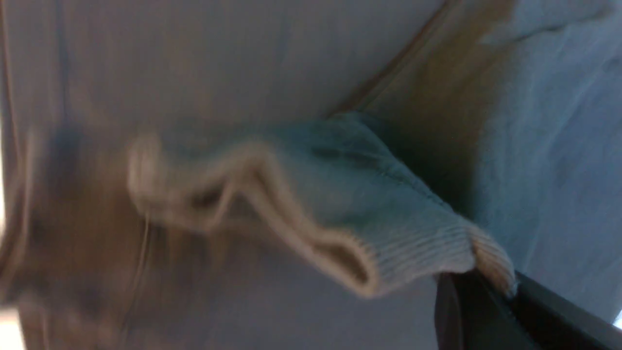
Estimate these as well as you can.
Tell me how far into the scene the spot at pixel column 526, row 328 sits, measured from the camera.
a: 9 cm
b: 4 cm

a: 9 cm

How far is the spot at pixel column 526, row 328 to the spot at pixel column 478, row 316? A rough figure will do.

1 cm.

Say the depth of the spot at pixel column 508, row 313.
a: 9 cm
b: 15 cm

a: 9 cm

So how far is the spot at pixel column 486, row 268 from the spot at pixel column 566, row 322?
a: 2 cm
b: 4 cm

a: 2 cm

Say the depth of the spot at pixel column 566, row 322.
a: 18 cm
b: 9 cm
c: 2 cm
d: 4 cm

b: 9 cm

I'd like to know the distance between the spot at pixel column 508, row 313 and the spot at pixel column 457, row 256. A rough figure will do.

2 cm.

